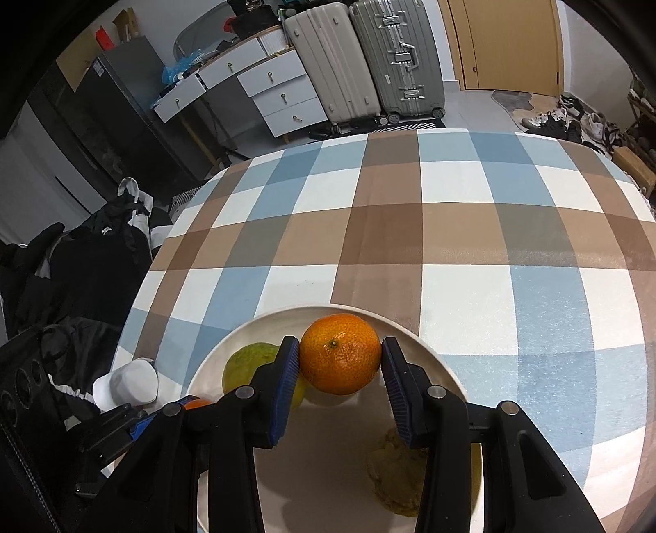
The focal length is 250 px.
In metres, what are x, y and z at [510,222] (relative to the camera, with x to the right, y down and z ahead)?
(0.139, -0.050, 0.166)

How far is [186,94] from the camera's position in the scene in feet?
3.043

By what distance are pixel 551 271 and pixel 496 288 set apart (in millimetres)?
52

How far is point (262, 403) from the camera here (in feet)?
0.249

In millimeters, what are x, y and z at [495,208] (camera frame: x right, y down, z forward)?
(132, -64, 177)

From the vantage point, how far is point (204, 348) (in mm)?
203

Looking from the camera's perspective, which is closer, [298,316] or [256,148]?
[298,316]

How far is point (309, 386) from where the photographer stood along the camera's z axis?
0.501ft

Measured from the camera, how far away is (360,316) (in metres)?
0.142

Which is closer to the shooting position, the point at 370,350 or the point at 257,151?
the point at 370,350

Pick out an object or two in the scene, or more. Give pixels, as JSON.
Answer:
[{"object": "green fruit", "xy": [250, 365]}]

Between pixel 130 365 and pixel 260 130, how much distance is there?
6.475ft

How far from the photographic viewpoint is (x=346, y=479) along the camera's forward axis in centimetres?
11.6

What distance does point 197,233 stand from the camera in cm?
31.1

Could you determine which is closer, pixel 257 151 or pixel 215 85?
pixel 215 85

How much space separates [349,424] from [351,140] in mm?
322

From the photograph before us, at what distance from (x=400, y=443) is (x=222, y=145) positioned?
222.1 centimetres

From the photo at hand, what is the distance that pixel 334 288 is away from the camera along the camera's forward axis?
0.190m
